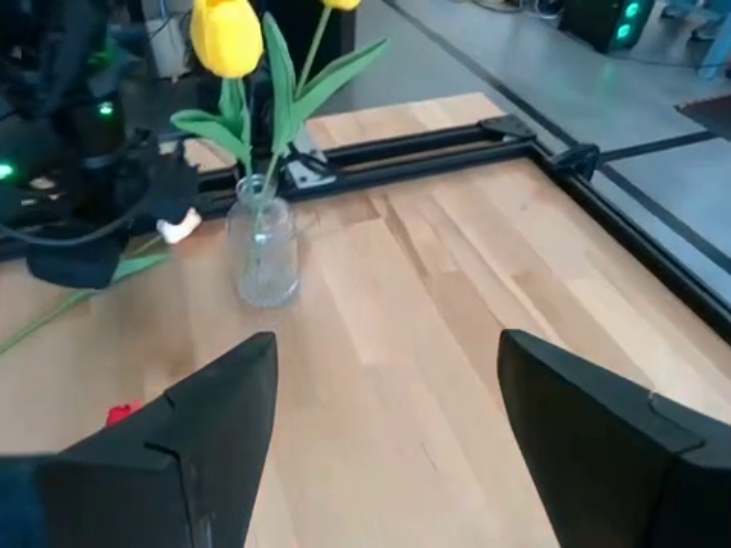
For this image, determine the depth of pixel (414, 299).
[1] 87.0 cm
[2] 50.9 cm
[2] 50.9 cm

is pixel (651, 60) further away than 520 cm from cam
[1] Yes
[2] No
[2] No

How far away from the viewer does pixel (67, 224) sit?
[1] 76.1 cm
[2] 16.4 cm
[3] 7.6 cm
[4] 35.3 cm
[4] 35.3 cm

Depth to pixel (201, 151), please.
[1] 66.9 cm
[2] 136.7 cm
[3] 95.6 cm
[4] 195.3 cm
[1] 66.9 cm

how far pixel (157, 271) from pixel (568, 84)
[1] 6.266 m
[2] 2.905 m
[2] 2.905 m

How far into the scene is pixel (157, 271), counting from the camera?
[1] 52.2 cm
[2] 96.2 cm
[1] 52.2 cm

